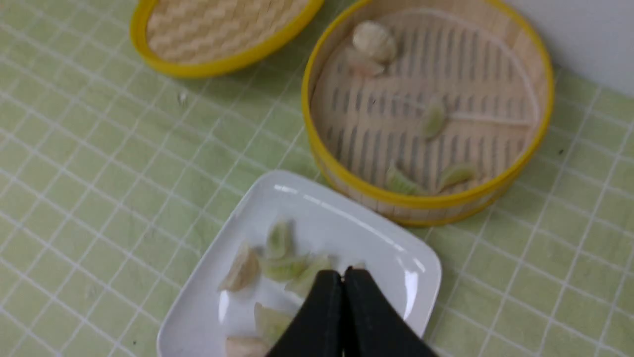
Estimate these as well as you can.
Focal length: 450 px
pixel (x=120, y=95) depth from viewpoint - 56.5 cm
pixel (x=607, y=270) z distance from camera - 45.4 cm
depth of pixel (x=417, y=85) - 50.5 cm
